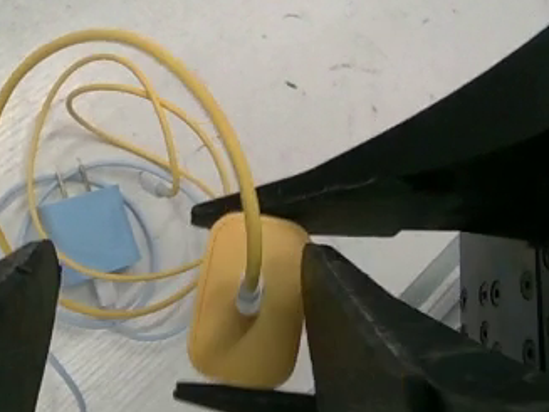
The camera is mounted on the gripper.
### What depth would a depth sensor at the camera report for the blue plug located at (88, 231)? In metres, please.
0.322m

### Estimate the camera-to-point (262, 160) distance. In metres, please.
0.403m

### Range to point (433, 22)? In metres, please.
0.477m

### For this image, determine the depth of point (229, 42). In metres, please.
0.399m

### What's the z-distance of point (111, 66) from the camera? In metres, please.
0.363m

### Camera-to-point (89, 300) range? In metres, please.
0.346m

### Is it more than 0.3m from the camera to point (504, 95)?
no

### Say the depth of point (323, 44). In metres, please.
0.431m

